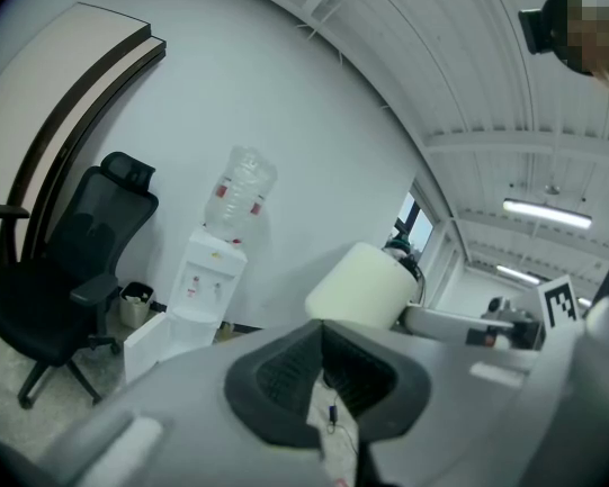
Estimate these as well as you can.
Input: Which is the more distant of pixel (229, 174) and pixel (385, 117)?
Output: pixel (385, 117)
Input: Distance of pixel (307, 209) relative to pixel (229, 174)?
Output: 0.75 meters
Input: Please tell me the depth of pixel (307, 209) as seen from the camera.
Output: 1.37 meters
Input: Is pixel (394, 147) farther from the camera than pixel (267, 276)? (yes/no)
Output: yes
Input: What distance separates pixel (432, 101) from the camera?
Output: 1.16 meters
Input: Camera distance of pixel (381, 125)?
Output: 1.50 meters
